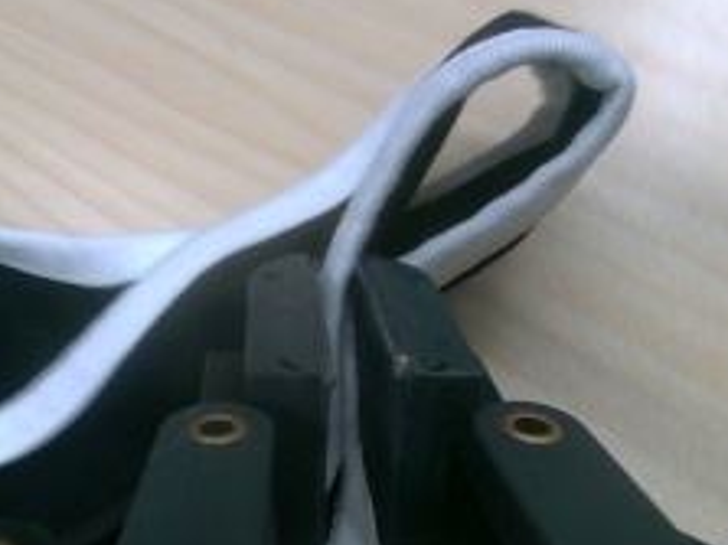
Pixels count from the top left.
- How far into the scene is the surface at (21, 438), counting from the camera? Use inches. Just the number.
= 5.3
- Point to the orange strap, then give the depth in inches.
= Not in the image.
- What distance separates the white-trimmed strap located at (491, 106) from the camera? Use inches. Just the number.
= 7.0
- What is the true 3D distance from the surface at (31, 337) to the surface at (53, 174)? Use inches. Just the number.
= 1.6
